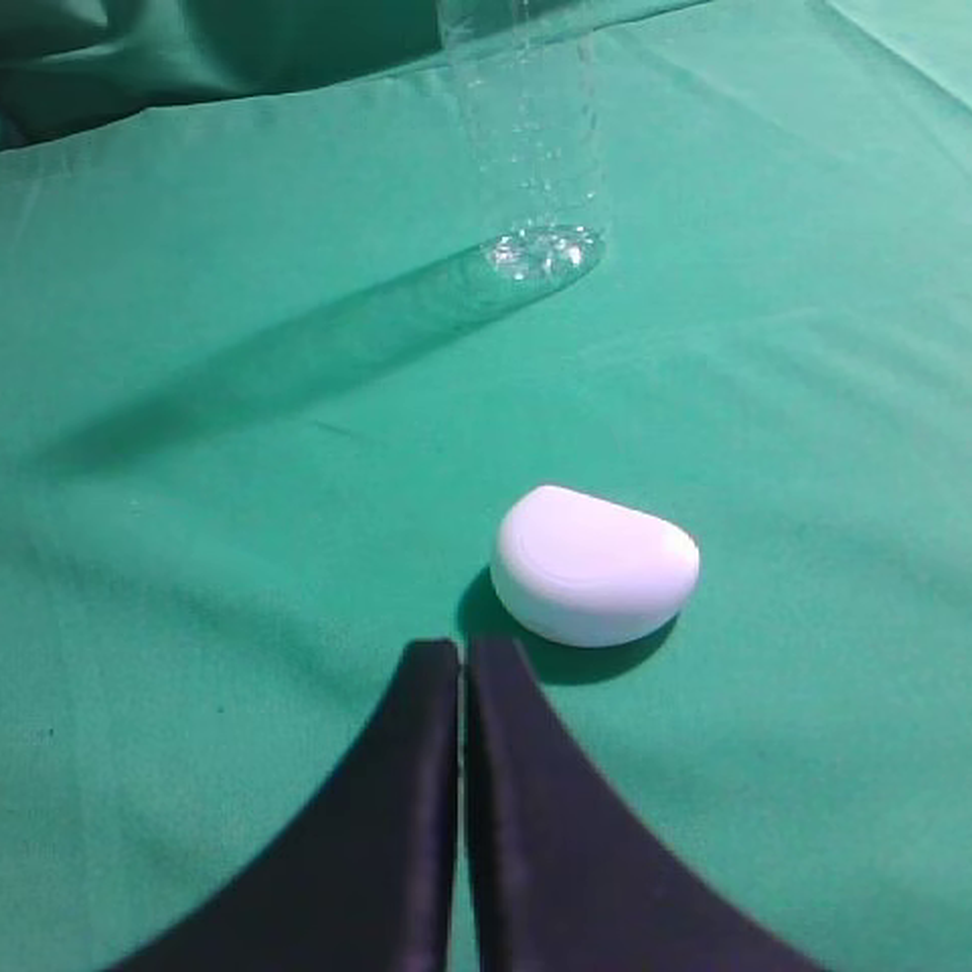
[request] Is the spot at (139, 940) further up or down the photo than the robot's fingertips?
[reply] down
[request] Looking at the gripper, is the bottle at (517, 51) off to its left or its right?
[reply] right
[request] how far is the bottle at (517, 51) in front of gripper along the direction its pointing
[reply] about 11.5 in
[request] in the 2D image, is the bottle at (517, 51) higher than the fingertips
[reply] yes
